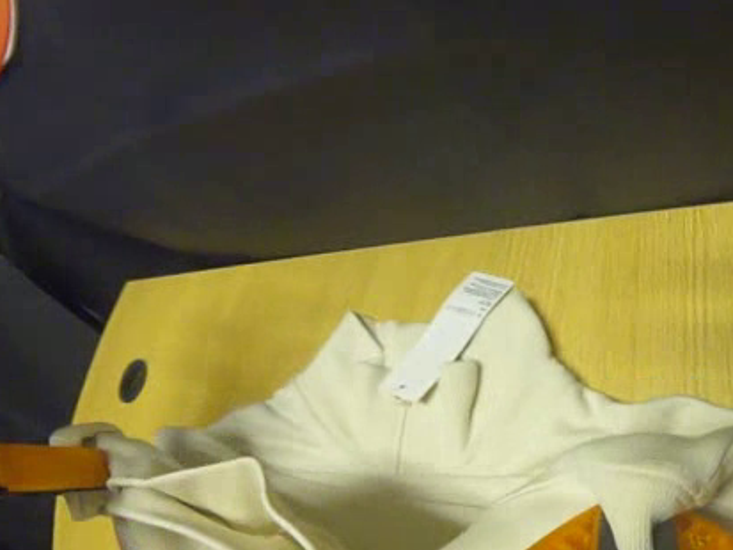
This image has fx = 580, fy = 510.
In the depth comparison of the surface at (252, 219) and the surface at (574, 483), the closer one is the surface at (574, 483).
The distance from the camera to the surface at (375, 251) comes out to forty-eight centimetres.
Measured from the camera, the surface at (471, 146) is thirty-four centimetres away.
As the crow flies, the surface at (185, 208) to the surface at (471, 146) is thirty-one centimetres.
